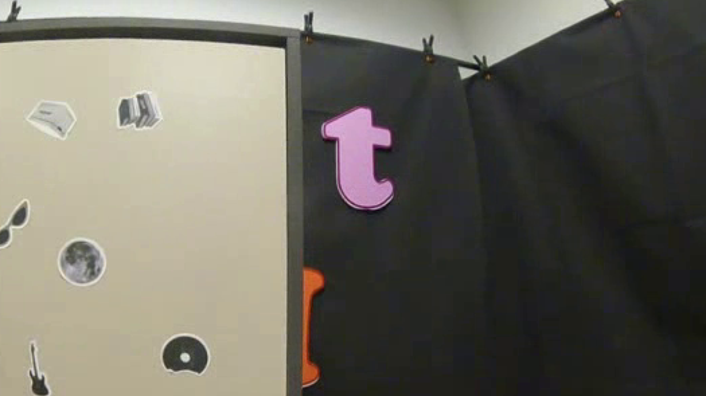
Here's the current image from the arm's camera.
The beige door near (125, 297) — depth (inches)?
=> 13.3 in.
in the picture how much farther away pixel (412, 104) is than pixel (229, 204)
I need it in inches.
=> 31.0 in.
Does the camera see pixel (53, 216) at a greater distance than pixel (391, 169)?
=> No.
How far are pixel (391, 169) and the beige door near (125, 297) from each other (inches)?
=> 33.4 in.
